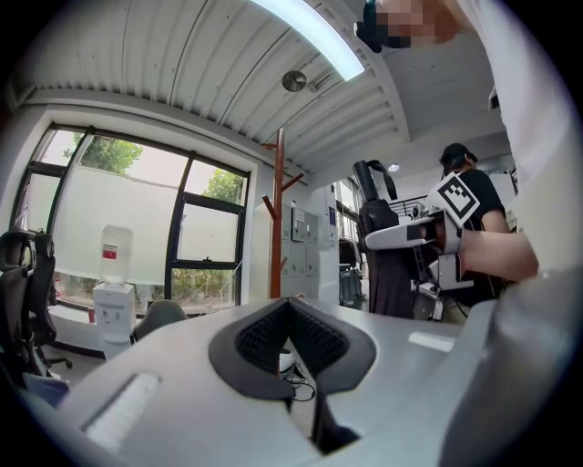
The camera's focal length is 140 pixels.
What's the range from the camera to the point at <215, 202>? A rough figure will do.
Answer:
6 feet
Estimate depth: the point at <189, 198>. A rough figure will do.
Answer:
5 feet
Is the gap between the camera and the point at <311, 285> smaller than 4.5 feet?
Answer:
no
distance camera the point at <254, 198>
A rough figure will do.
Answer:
6 feet
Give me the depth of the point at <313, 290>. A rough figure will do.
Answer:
6 feet
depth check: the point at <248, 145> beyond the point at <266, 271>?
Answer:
yes
